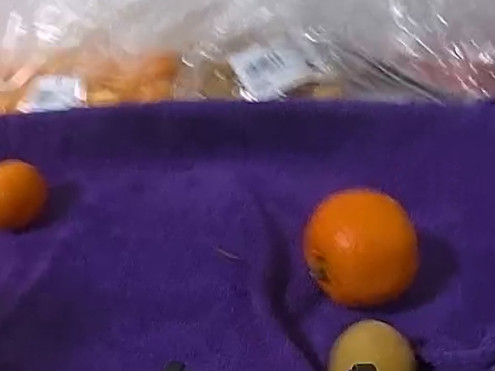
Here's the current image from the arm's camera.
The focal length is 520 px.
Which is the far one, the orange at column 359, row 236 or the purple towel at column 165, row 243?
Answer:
the purple towel
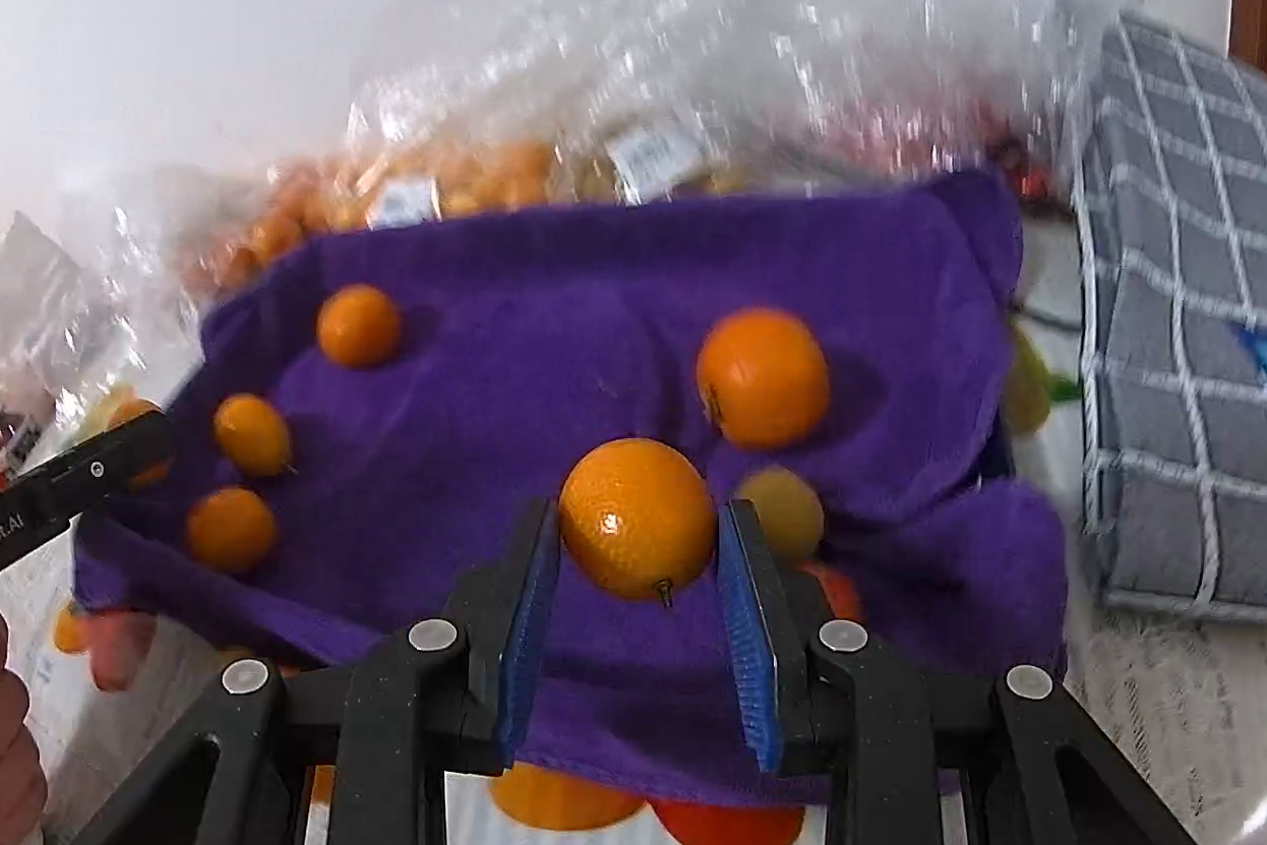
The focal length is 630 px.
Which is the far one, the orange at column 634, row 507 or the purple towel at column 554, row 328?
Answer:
the purple towel
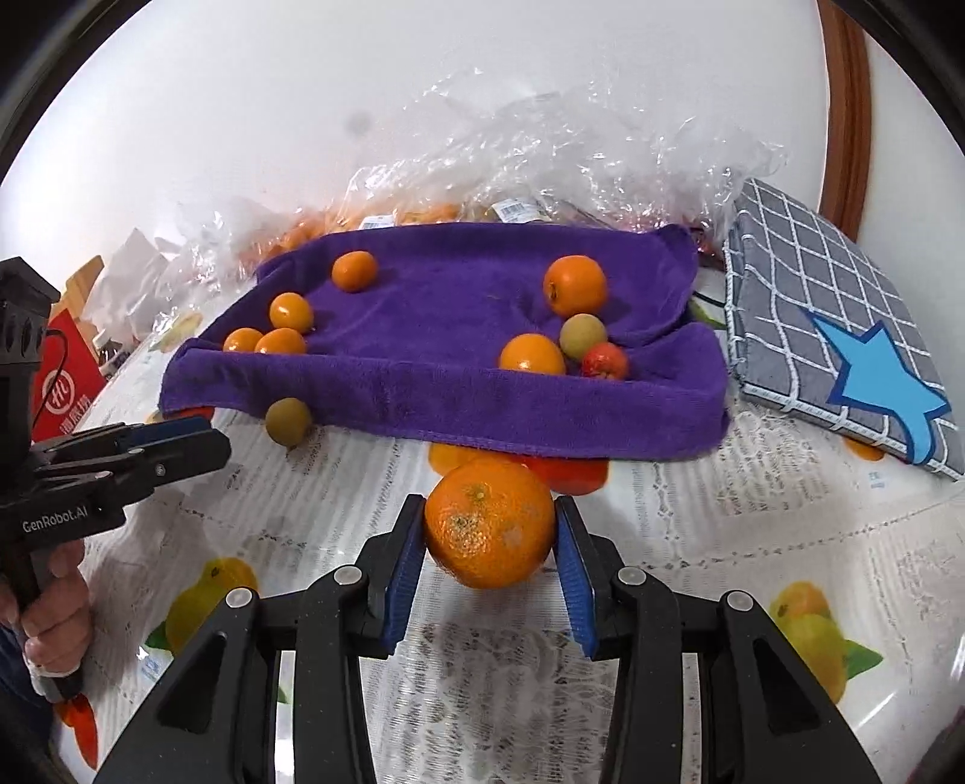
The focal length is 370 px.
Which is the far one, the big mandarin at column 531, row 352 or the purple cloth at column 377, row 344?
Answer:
the purple cloth
